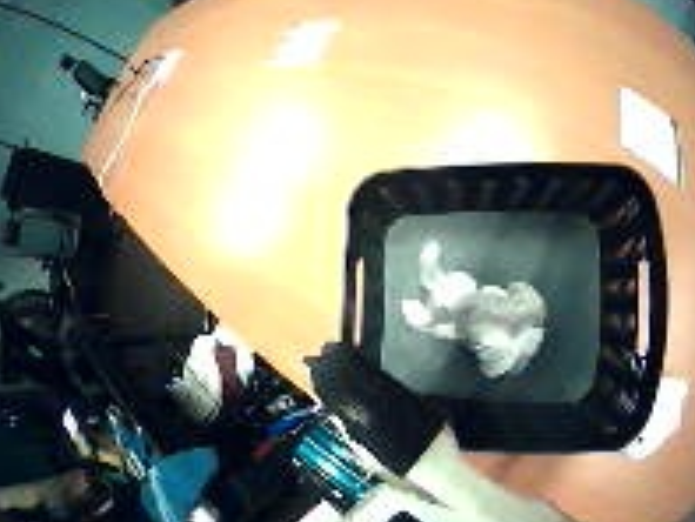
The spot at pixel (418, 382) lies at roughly 37.0 cm from the camera.
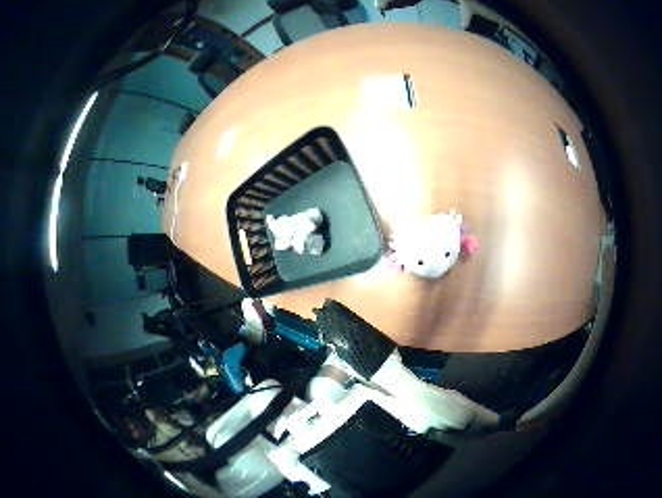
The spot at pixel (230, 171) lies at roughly 58.8 cm from the camera.
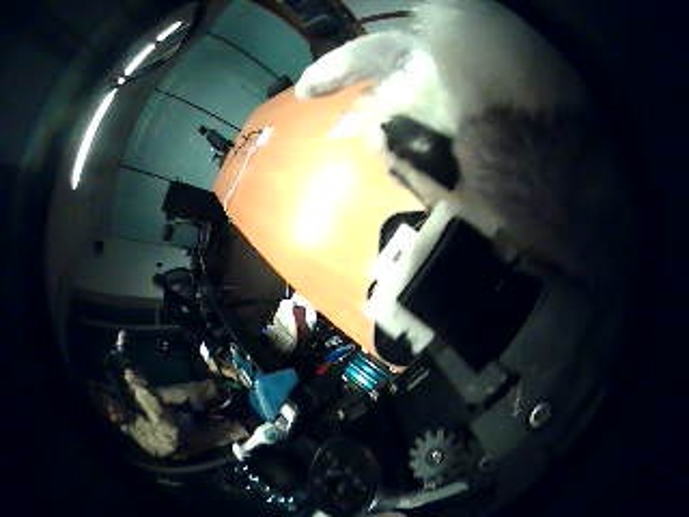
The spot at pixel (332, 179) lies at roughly 57.3 cm from the camera.
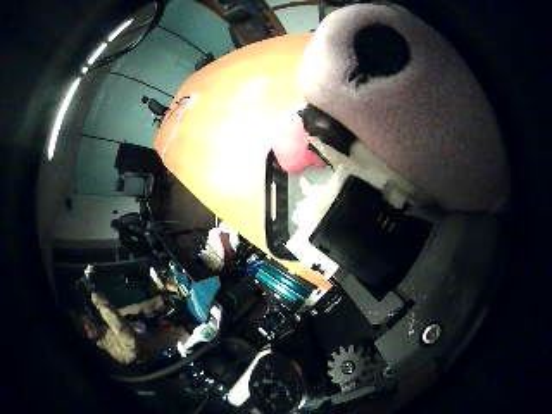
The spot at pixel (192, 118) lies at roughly 81.2 cm from the camera.
